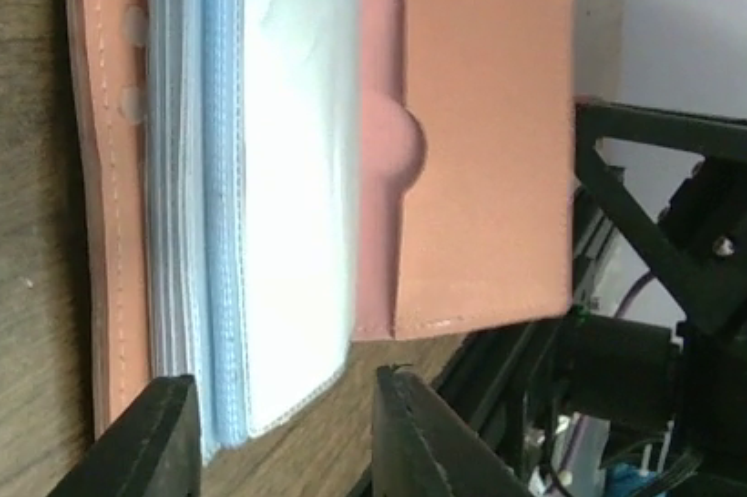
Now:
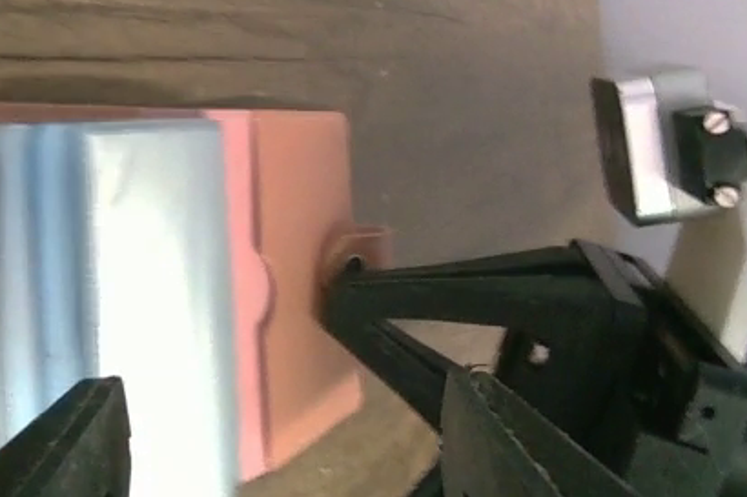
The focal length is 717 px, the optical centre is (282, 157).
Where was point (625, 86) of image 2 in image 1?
moved
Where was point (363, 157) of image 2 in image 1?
hidden
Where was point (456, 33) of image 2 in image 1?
out of view
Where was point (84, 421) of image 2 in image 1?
on the gripper
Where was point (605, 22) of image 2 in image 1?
out of view
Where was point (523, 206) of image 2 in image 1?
hidden
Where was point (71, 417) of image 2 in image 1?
on the gripper
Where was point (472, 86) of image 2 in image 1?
out of view
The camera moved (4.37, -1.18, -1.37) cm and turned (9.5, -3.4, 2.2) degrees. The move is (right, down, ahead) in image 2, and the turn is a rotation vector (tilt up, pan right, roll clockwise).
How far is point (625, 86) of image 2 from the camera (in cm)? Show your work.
In image 1: it moved, so can't triangulate
Depth ~ 18.8 cm
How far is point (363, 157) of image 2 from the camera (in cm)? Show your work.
In image 1: hidden, so can't triangulate
Depth ~ 27.1 cm
